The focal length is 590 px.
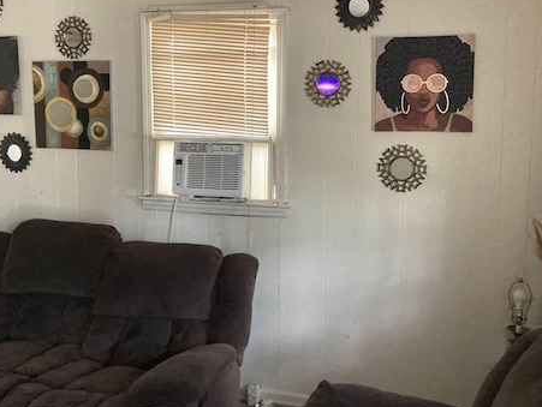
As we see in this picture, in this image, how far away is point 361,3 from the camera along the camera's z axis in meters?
2.81

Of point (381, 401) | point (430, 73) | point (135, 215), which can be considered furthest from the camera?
point (135, 215)

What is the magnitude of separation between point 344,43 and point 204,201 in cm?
108

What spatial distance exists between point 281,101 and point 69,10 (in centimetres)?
132

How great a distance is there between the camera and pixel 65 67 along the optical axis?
3.25m

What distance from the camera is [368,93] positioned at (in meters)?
2.87

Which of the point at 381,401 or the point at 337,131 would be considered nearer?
the point at 381,401

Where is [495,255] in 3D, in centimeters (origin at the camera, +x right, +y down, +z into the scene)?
(107, 24, 283)

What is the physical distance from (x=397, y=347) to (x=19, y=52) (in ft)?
8.63

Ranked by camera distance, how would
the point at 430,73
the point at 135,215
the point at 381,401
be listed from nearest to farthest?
1. the point at 381,401
2. the point at 430,73
3. the point at 135,215

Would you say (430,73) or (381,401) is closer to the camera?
(381,401)

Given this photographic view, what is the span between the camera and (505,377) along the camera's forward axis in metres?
1.92

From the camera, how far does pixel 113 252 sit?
116 inches

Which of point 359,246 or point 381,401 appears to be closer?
point 381,401

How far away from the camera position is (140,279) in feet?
9.27

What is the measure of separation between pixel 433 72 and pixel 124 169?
5.61 feet

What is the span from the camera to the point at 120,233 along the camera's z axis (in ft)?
10.9

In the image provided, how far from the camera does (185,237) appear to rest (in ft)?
10.6

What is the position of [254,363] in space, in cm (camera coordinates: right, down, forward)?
(-9, 86, 323)

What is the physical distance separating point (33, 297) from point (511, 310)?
7.66 feet

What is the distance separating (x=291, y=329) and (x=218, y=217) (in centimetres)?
71

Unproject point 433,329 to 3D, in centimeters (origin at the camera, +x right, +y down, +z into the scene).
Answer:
(80, 62, 294)

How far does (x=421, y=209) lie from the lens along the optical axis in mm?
2883
